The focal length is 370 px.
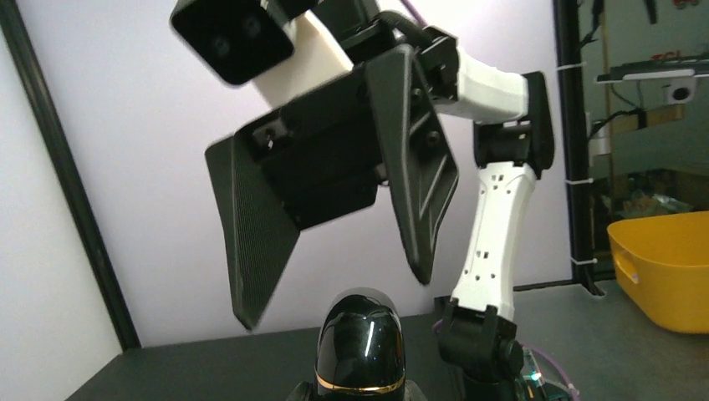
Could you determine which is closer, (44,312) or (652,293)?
(652,293)

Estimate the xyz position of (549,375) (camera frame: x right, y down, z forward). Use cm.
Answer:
(26.6, 23.9, 49.9)

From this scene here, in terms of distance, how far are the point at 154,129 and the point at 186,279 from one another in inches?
13.11

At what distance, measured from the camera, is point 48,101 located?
0.743m

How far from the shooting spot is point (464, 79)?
334 millimetres

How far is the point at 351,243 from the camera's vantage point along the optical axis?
757 mm

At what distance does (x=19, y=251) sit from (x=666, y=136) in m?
3.393

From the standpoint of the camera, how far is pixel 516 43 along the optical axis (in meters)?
0.636

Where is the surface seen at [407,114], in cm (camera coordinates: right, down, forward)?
(1.9, -3.5, 14.1)

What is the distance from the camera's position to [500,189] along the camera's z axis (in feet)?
1.480

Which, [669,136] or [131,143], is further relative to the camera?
[669,136]

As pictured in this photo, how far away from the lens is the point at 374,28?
17.4cm

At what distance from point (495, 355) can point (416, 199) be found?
1.082 ft

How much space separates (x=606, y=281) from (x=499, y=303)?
44.4 cm

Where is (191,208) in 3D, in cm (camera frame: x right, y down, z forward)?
(-35.4, 1.1, 77.5)

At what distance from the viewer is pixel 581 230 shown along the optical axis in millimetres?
686

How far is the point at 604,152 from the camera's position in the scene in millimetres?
639

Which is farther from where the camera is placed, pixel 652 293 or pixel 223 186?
pixel 652 293

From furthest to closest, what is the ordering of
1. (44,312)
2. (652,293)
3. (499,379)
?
(44,312), (652,293), (499,379)

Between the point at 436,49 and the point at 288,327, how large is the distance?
2.298 feet

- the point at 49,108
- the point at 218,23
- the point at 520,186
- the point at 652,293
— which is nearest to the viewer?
the point at 218,23

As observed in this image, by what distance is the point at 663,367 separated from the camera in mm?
476
